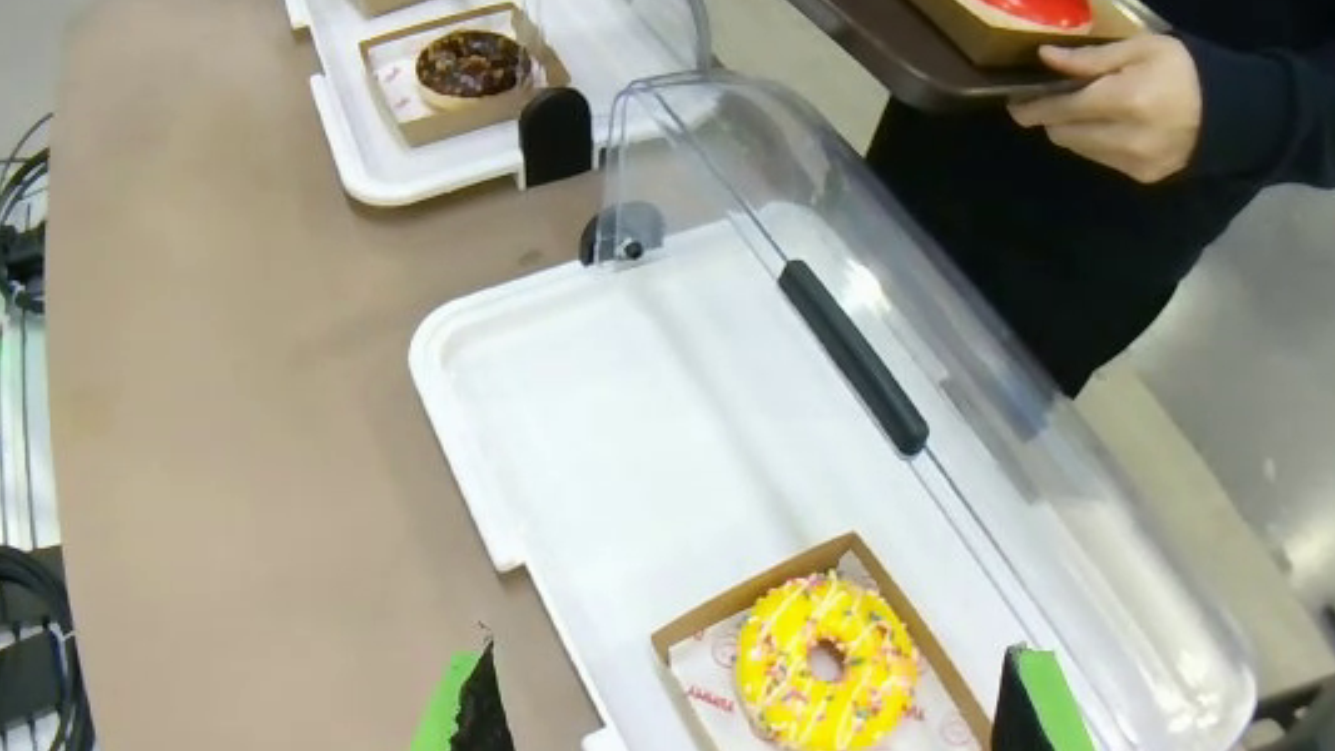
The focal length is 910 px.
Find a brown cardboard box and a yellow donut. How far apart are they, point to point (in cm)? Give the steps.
Brown cardboard box: at (990, 43), depth ≈ 40.3 cm
Yellow donut: at (827, 719), depth ≈ 42.6 cm
Gap across the image ≈ 33.9 cm
Depth gap = 42.6 - 40.3 = 2.3 cm
Distance = sqrt(gap across the image^2 + depth gap^2) = sqrt(33.9^2 + 2.3^2) = 34.0 cm
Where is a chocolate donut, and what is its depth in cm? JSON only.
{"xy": [472, 63], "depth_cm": 67.0}
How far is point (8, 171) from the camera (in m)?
0.752
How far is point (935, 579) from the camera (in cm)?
50.5
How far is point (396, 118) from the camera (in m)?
0.632
